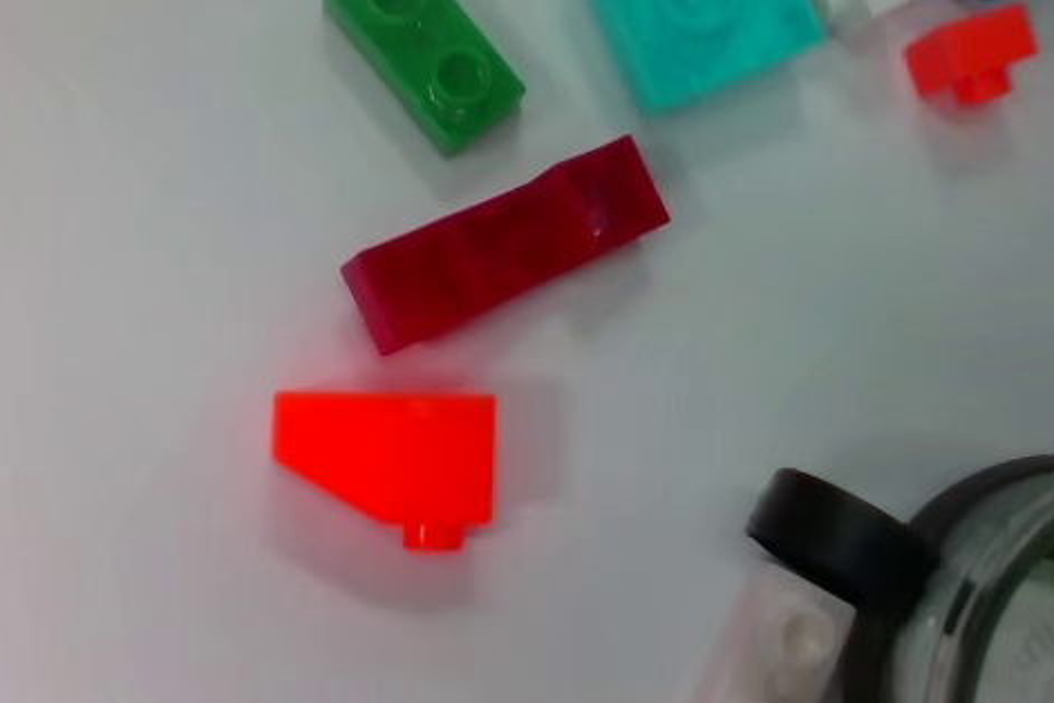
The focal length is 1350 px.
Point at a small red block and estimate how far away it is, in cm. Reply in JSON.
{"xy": [963, 57], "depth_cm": 22.1}
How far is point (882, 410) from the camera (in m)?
0.23
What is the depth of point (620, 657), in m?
0.21
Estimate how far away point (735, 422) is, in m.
0.22
